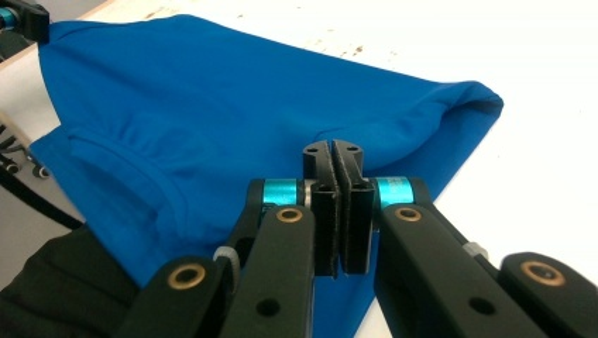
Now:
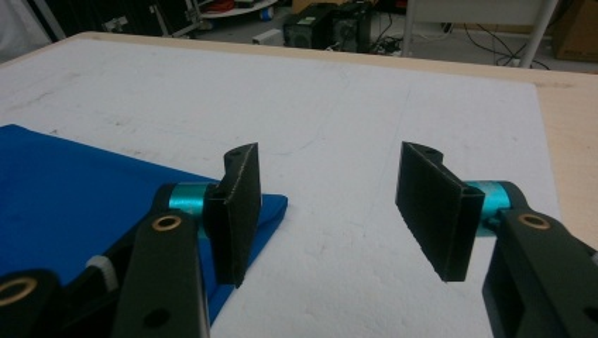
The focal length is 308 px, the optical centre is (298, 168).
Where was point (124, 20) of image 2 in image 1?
out of view
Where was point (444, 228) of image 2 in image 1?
on the gripper
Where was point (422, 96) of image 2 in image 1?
out of view
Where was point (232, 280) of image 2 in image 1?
on the gripper
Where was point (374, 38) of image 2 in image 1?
out of view
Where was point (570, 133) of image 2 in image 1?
out of view
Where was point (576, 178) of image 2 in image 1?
out of view
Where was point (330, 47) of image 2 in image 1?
out of view
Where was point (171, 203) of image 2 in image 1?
on the gripper
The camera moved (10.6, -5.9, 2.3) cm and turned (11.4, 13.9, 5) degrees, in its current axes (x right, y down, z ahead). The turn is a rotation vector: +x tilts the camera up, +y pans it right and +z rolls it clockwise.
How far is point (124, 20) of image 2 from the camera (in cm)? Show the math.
Same point in image 1: out of view, so can't triangulate
Depth by eye ~ 173.9 cm
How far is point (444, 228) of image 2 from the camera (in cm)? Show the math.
Same point in image 1: it moves with the camera, so can't triangulate
Depth by eye ~ 8.1 cm
